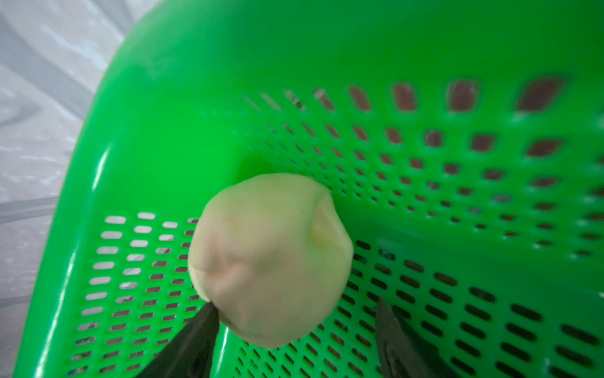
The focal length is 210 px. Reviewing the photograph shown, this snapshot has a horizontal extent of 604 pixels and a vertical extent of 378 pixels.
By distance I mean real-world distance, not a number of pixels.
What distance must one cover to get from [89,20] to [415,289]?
0.196 meters

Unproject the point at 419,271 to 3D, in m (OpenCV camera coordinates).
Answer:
(0.055, 0.033, 0.093)

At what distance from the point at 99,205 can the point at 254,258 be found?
7.1 cm

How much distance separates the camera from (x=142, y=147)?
0.297 ft

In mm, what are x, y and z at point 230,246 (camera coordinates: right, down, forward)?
(-25, 20, 83)

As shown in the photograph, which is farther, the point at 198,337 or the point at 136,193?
the point at 136,193

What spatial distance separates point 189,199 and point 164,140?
31 millimetres

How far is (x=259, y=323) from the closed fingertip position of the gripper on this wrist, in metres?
0.019

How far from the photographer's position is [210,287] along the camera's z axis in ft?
0.279

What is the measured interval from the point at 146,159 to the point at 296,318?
0.293 ft

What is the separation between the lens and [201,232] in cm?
9.1

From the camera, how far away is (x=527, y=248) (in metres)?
0.074

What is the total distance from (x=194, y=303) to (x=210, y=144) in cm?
9.2

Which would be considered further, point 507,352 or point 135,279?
point 135,279

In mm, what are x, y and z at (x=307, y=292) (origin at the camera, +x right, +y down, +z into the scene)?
(5, 38, 84)

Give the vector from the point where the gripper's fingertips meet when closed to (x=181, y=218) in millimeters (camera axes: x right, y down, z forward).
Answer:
(-60, -37, 17)

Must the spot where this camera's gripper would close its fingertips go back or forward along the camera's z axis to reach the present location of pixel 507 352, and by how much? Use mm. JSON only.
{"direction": "back", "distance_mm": 19}

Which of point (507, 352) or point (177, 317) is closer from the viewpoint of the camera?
point (507, 352)

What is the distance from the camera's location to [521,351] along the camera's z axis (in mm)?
74

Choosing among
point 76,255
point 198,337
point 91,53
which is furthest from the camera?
point 91,53

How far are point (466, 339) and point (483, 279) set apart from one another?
23mm

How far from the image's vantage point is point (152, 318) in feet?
0.387

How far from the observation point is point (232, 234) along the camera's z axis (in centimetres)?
8.3

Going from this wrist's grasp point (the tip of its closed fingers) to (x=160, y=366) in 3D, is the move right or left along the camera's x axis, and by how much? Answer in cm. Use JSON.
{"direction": "left", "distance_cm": 3.8}

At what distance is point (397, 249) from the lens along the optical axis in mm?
99

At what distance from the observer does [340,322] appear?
111 millimetres

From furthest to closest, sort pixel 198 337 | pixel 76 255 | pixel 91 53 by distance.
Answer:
pixel 91 53, pixel 76 255, pixel 198 337
